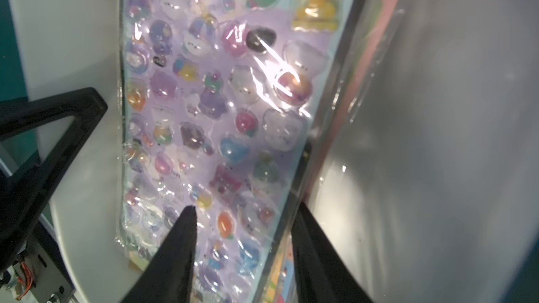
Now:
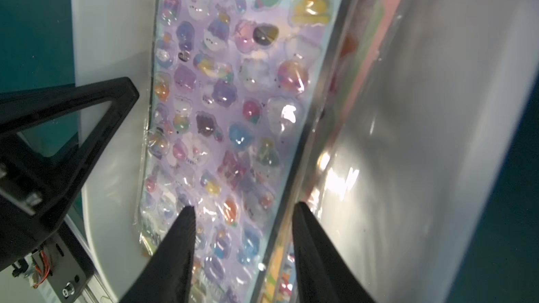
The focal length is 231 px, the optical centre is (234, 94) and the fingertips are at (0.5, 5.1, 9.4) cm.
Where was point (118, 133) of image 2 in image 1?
[86, 148]
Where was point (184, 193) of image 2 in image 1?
[171, 206]
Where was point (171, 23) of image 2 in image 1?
[142, 22]
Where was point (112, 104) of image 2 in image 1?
[75, 119]
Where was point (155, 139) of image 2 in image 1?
[132, 152]
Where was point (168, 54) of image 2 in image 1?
[141, 59]
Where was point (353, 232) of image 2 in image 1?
[348, 242]
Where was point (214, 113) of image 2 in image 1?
[201, 125]
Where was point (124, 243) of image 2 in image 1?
[106, 257]
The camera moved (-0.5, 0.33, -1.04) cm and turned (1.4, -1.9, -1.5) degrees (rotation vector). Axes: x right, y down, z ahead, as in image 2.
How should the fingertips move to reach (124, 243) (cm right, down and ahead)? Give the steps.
Match in image 1: (106, 257)
Lens distortion: small
Corrected for the turn = (106, 257) rotated by (-1.4, 1.9, 1.5) degrees = (109, 259)
Disparity in y = 259 − 243 = 16 px
Pixels from centre = 259 − 94 = 165 px
Depth = (focal length × move down − pixels from centre × move ahead) ÷ disparity = (231 × 0.33 − 165 × (-1.04)) ÷ 16 = (76.23 − (-171.6)) ÷ 16 = 247.83 ÷ 16 = 15.5 cm
Right of the camera ≈ -7.4 cm
Down from the camera ≈ 9.4 cm
From the fingertips = (right, down, depth) − fingertips = (-7.4, 9.4, 15.5) − (0.5, 5.1, 9.4) = (-7.9, 4.3, 6.1) cm
Between the fingers? no
